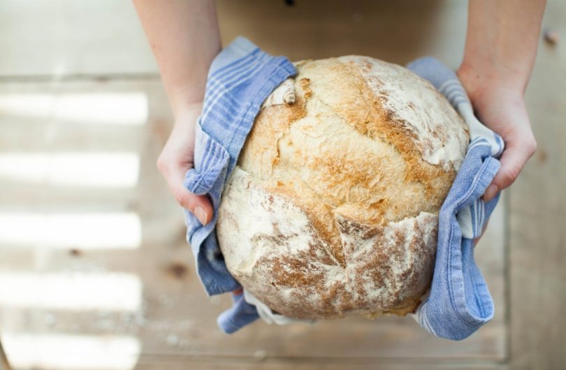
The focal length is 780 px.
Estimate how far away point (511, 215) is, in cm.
94.5
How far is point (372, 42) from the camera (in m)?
0.954
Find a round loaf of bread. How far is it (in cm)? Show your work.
Position in the image: (342, 190)
Edges: (284, 313), (399, 66)
Size in the image = sqrt((399 - 284)^2 + (313 - 66)^2) = 272 px
Real size: about 24.0 cm
Depth = focal length * real size / size in the image = 780 * 24.0 / 272 = 68.8 cm
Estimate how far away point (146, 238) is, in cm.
97.4
